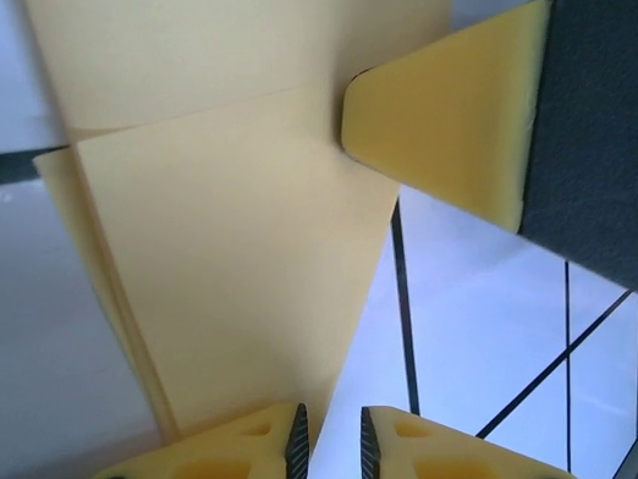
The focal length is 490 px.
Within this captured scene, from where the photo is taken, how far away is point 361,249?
0.11m

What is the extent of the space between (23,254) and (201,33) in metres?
0.04

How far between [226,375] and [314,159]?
45mm

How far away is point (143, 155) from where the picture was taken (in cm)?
7.4

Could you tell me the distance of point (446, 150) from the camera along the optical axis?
0.08 m

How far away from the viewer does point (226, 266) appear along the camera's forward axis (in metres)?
0.09

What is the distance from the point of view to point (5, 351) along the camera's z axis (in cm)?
6.4

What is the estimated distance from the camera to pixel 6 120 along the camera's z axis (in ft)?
0.20

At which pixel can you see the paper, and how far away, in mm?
[242,259], 87 mm

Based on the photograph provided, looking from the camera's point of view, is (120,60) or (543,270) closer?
(120,60)

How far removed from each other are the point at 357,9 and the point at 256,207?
4.8 centimetres

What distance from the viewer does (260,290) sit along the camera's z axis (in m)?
0.09

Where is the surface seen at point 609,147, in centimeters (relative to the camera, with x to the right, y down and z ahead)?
(4.1, -1.3, 6.8)

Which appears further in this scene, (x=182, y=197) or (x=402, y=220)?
(x=402, y=220)

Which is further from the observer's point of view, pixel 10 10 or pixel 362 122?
pixel 362 122

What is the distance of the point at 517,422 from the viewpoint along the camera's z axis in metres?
0.17

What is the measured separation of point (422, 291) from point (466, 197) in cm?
5.1

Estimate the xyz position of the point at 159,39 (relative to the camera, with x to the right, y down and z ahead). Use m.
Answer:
(-0.024, -0.031, 0.075)
